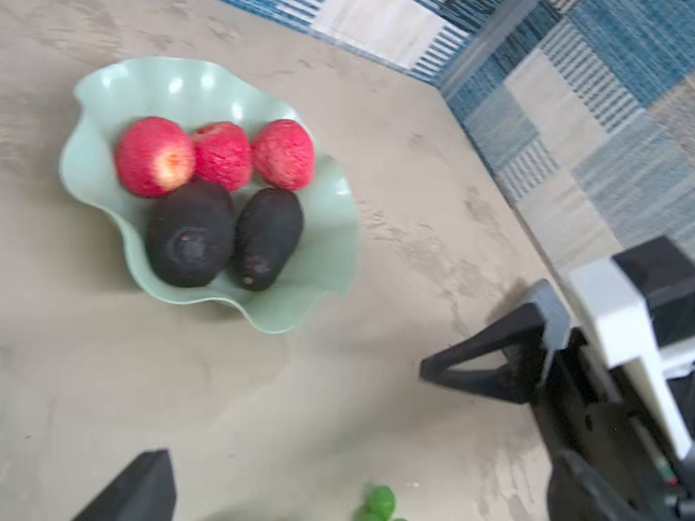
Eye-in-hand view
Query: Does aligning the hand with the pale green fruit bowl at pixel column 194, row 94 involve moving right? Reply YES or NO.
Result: NO
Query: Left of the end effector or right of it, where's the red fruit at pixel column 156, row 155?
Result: left
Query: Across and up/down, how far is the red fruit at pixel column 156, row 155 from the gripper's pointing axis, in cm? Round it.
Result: 14 left / 3 down
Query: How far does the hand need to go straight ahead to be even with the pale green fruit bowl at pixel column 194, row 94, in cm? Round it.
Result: 33
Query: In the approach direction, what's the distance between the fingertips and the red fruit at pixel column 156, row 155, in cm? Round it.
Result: 25
